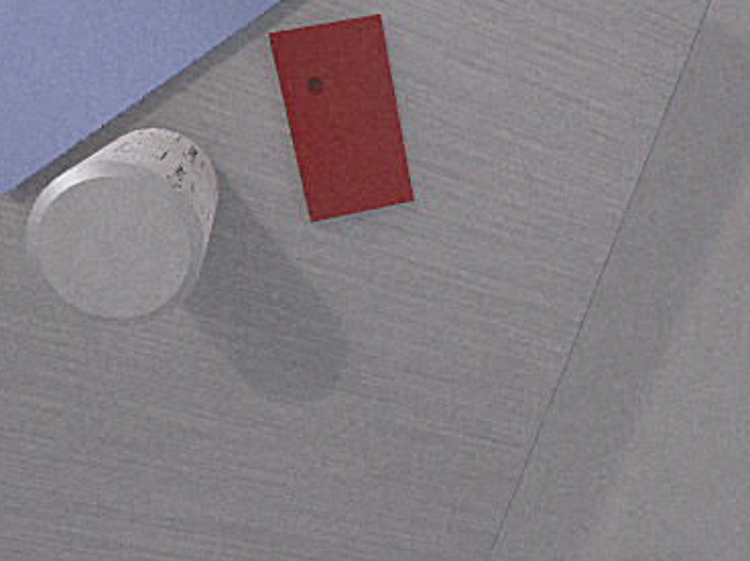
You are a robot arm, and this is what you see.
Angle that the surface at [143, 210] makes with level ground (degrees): 0 degrees
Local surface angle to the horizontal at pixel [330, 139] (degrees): 0 degrees
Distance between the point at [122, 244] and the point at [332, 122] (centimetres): 15.0cm
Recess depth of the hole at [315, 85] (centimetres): 0.5cm
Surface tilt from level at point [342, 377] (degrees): 0 degrees
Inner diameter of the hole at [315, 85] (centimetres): 0.8cm
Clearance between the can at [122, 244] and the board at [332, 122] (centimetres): 3.7cm
